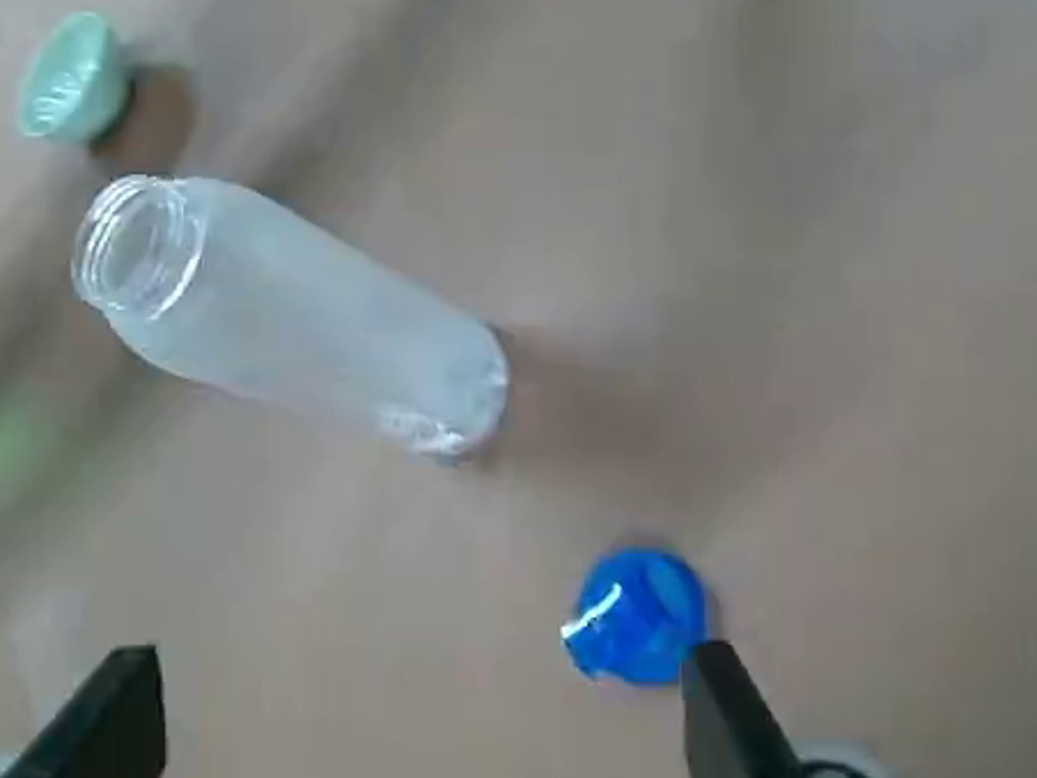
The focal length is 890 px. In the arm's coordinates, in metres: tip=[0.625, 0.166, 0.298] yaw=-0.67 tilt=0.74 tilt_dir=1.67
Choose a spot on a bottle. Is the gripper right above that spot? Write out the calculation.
Bottle: pixel (230, 292)
Where the gripper would land: (824, 673)
Offset right in the image ≈ -0.166 m
Offset up in the image ≈ 0.145 m
Image right, in the arm's axes = (cos(yaw), sin(yaw)) = (cos(-0.67), sin(-0.67)) = (0.784, -0.621)
Image up, in the arm's axes = (-sin(yaw), cos(yaw)) = (0.621, 0.784)
Move = offset right · image right + offset up · image up = -0.166 · (0.784, -0.621) + 0.145 · (0.621, 0.784) = (-0.040, 0.217) m
Target = tip + move = (0.625, 0.166) + (-0.040, 0.217) = (0.585, 0.383) m
Distance to move = √((-0.040)² + 0.217²) = 0.221 m
Lined up (within 0.02 m)? 0.221 ≥ 0.02, so no
